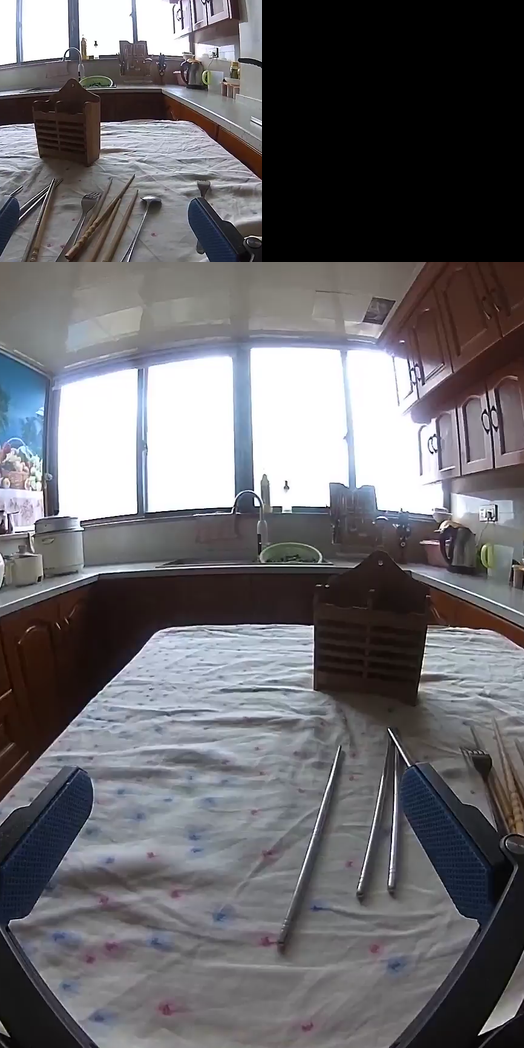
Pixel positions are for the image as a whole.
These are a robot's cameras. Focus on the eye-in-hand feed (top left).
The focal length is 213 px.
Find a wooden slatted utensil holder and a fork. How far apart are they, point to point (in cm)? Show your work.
Wooden slatted utensil holder: pixel (69, 131), depth: about 45.6 cm
Fork: pixel (79, 228), depth: about 27.2 cm
Gap across the image: about 14.5 cm
Depth gap = 45.6 - 27.2 = 18.4 cm
Distance = sqrt(gap across the image^2 + depth gap^2) = sqrt(14.5^2 + 18.4^2) = 23.4 cm
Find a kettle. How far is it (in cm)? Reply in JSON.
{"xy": [192, 73], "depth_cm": 153.9}
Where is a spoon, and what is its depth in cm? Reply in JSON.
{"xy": [134, 238], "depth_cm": 24.8}
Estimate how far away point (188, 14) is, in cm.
142.9
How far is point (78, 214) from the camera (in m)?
0.30
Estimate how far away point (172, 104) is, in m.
1.28
